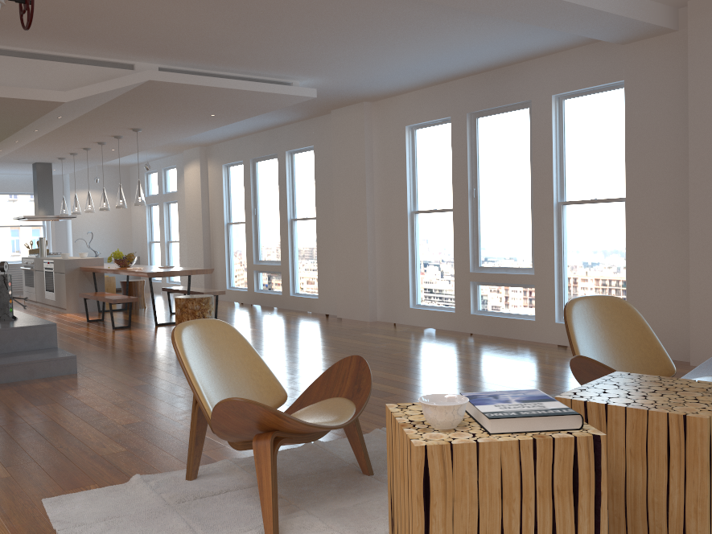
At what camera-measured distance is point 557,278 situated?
6.79m

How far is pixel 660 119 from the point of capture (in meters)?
5.85

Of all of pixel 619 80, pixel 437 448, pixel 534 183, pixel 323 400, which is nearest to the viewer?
pixel 437 448

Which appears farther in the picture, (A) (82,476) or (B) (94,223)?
(B) (94,223)

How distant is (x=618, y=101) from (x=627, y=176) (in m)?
0.69

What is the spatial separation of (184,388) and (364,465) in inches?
94.5

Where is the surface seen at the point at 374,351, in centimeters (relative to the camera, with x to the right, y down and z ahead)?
(17, 78, 667)

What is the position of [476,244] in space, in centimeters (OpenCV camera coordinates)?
(128, -24, 761)

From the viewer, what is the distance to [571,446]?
6.62 feet

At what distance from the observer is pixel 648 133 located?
595 centimetres

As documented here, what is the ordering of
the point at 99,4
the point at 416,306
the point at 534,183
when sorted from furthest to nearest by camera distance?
the point at 416,306 → the point at 534,183 → the point at 99,4

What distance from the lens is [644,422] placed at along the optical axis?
7.55 ft

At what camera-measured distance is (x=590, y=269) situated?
21.4 ft

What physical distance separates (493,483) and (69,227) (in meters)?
14.7

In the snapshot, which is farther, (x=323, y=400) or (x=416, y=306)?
(x=416, y=306)

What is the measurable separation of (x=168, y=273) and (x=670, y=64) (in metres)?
5.88

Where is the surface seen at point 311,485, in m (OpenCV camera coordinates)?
(-0.19, 0.96, 3.13)

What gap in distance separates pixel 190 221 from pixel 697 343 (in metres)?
9.40

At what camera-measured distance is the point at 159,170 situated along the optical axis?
46.9 ft

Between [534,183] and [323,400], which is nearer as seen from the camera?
[323,400]

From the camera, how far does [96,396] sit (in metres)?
5.00

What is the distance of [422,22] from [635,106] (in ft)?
6.46

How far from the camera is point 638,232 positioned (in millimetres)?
6063
